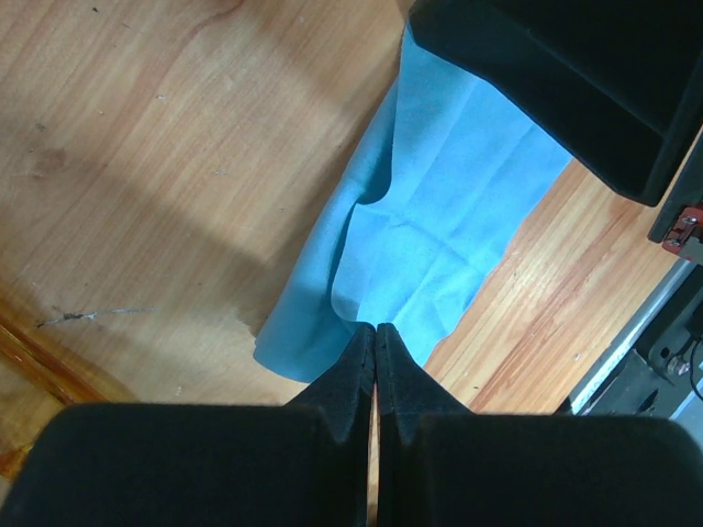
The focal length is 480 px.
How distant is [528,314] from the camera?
8.50 inches

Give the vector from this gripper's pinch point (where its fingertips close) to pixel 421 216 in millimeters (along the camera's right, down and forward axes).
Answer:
(16, -36, 15)

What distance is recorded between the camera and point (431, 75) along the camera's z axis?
0.467 ft

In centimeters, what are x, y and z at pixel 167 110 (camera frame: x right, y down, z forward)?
(-4.6, -3.9, 12.2)

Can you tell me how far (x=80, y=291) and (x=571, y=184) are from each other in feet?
0.593

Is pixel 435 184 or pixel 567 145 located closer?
pixel 567 145

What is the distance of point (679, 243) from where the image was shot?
8.7 centimetres

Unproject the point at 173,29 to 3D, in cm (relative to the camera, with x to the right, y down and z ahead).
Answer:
(-4.2, -5.6, 11.5)

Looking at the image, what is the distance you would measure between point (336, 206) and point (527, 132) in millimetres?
77

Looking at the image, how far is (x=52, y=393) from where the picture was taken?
5.17 inches

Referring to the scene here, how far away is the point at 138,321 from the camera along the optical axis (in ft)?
0.466

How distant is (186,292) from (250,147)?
4.7cm

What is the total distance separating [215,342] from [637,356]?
0.251 meters

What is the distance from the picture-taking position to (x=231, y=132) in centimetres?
13.1

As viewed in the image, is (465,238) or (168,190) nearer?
(168,190)

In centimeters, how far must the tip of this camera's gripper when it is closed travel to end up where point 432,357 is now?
6.2

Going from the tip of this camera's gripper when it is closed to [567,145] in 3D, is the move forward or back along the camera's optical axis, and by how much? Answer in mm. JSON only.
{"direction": "back", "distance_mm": 42}

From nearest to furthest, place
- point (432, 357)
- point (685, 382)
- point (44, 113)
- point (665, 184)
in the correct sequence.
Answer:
point (665, 184), point (44, 113), point (432, 357), point (685, 382)

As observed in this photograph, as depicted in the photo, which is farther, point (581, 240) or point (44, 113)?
point (581, 240)

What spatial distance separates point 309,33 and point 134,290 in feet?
0.283

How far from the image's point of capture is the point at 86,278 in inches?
5.16

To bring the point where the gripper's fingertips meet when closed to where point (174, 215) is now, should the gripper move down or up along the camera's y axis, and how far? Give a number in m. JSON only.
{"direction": "up", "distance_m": 0.033}

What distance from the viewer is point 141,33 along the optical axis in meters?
0.113

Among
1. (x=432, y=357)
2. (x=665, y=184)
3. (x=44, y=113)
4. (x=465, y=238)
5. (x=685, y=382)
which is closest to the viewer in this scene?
(x=665, y=184)

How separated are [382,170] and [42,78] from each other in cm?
8.9

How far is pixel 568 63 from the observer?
91 millimetres

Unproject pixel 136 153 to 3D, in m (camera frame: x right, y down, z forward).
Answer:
(-0.054, -0.028, 0.123)
